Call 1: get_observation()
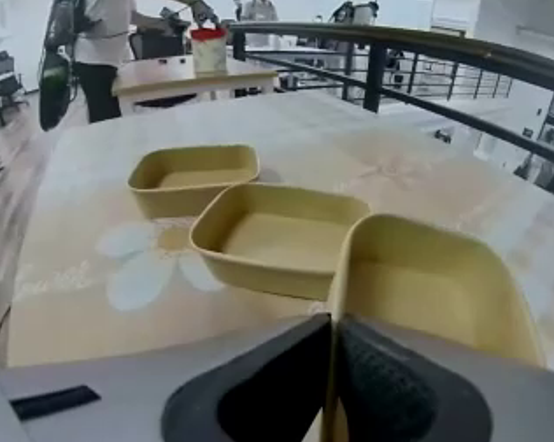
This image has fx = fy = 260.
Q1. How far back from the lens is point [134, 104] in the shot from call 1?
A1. I'd say 108.5 cm.

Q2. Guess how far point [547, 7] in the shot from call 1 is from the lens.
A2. Roughly 241.4 cm.

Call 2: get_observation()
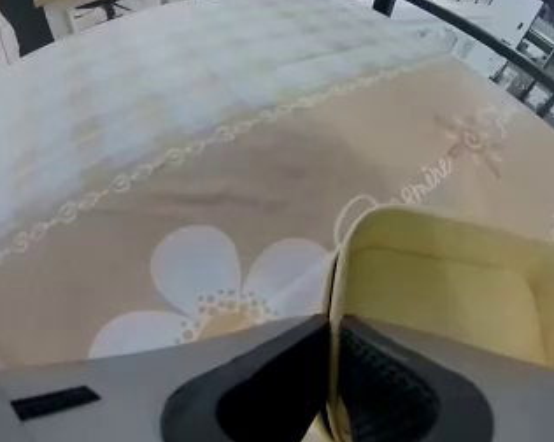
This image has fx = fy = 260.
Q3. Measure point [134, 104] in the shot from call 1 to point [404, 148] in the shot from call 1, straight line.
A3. About 114.0 cm, straight-line.

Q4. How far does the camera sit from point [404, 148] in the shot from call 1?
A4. 50.0 cm from the camera.

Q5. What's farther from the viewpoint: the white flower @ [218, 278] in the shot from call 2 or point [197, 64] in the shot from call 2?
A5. Probably point [197, 64] in the shot from call 2.

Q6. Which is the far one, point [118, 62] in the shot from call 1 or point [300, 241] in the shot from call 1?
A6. Point [118, 62] in the shot from call 1 lies farther out.

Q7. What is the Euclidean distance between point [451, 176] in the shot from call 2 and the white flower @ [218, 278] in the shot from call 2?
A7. 24.5 cm

